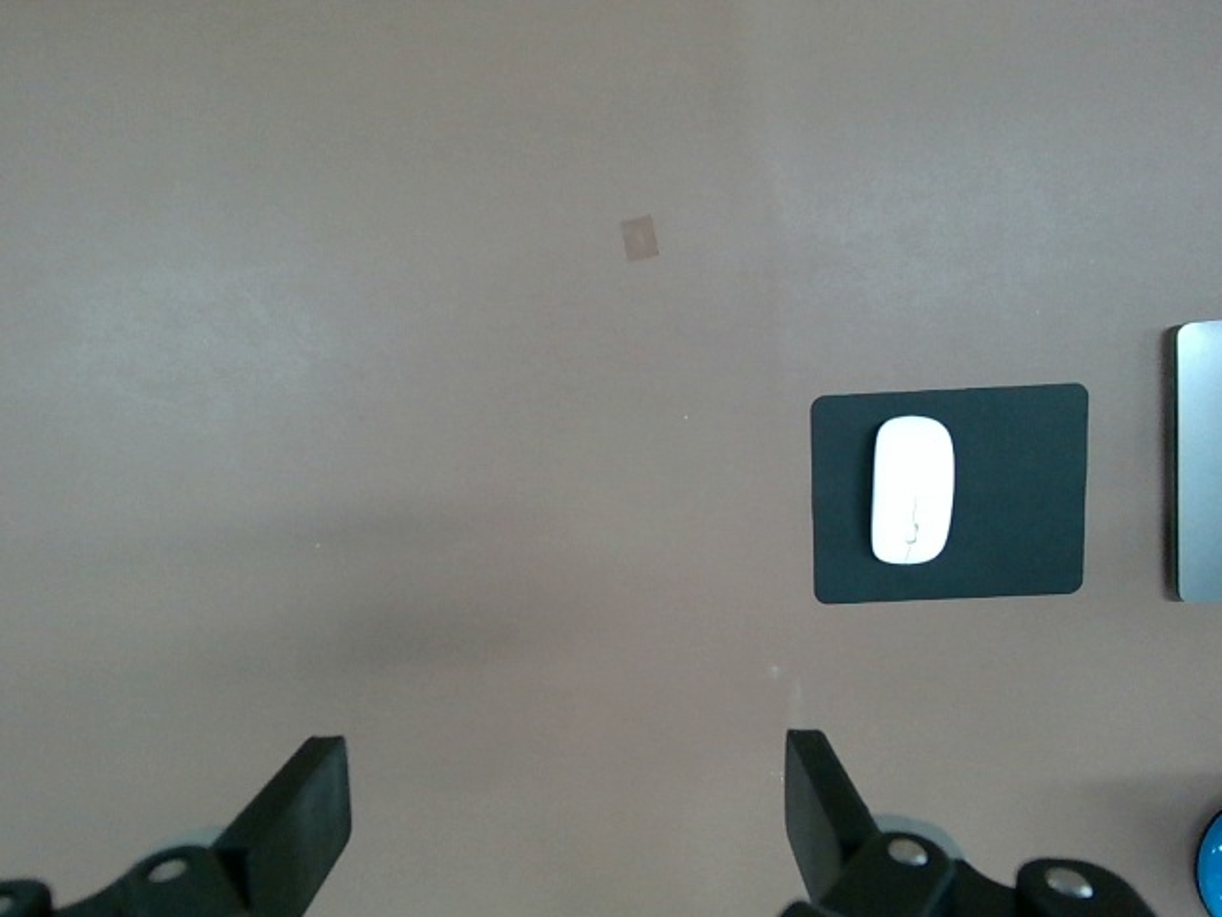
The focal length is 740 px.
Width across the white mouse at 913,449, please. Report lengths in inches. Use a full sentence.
The real-world width of the white mouse at 913,449 is close to 2.3 in.
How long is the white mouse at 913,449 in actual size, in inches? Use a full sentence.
Tip to tip, the white mouse at 913,449 measures about 4.4 in.
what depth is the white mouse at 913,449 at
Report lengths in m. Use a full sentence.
The z-distance from the camera to the white mouse at 913,449 is 0.544 m.
